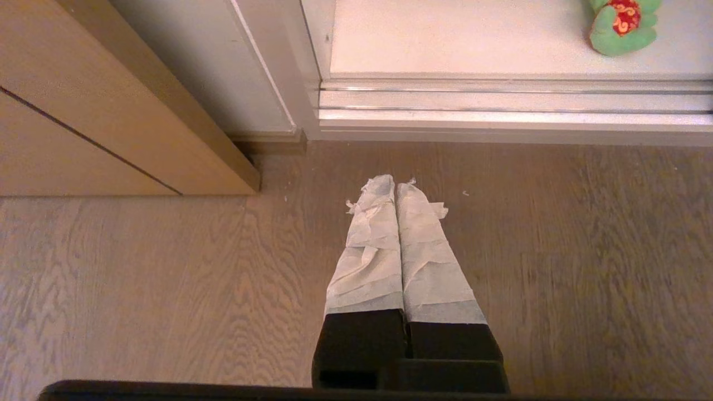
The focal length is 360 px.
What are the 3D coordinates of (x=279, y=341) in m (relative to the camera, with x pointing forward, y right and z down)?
(0.632, -0.135, 0.238)

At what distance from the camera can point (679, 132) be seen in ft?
2.138

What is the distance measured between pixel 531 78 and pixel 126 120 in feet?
2.144

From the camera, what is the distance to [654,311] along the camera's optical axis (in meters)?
0.610

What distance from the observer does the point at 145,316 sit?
659mm

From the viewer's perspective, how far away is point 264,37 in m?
0.459

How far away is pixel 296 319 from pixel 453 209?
0.347m

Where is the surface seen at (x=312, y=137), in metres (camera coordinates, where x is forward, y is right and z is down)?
(0.725, -0.090, -0.135)

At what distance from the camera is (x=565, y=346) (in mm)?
602

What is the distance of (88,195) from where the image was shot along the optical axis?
71.9 centimetres

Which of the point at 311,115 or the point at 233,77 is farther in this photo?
the point at 311,115

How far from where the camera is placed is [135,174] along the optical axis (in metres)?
0.598

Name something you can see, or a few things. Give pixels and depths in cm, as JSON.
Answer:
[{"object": "green frog", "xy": [620, 25], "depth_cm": 61.0}, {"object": "wooden side panel", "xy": [111, 111], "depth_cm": 41.0}]

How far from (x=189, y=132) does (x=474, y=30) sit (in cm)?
55.5

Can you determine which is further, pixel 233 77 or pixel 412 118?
pixel 412 118

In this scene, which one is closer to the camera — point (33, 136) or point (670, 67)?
point (33, 136)

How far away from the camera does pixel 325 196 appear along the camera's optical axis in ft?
2.298

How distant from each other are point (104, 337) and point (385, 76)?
0.708 meters
